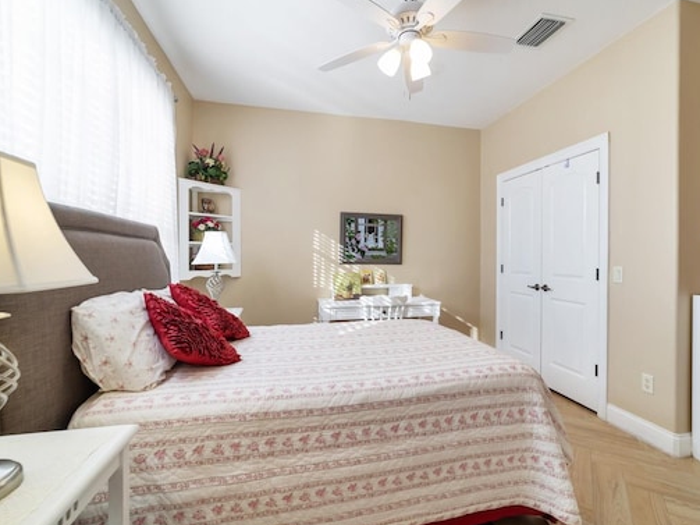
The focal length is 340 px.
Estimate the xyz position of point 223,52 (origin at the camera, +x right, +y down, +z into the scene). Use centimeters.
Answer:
(-96, -162, 268)

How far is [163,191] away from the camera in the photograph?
2602mm

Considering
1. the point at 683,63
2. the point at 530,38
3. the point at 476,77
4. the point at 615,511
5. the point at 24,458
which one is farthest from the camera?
the point at 476,77

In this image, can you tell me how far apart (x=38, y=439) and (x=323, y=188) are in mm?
3123

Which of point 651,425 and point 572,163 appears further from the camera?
point 572,163

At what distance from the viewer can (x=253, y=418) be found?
1.16m

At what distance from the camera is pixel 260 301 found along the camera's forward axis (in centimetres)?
365

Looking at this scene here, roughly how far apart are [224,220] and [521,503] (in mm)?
3283

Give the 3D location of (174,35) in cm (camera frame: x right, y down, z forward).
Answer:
(-123, -162, 251)

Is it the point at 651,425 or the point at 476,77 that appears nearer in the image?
the point at 651,425

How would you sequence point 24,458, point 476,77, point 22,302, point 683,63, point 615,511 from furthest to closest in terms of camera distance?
1. point 476,77
2. point 683,63
3. point 615,511
4. point 22,302
5. point 24,458

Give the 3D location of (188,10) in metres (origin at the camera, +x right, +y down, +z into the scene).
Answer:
(-1.02, -1.62, 2.25)

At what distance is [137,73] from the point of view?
7.11ft

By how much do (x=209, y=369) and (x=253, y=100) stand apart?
293cm

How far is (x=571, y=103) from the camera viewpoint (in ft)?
8.74

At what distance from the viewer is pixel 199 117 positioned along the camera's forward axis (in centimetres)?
355

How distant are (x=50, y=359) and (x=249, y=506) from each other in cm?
79

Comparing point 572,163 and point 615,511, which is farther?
point 572,163

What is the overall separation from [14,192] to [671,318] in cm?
294

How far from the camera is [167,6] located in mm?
2225

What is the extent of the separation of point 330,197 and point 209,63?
1579 millimetres

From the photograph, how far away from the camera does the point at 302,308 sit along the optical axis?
3.70m

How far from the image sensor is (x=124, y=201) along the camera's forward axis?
2035 mm
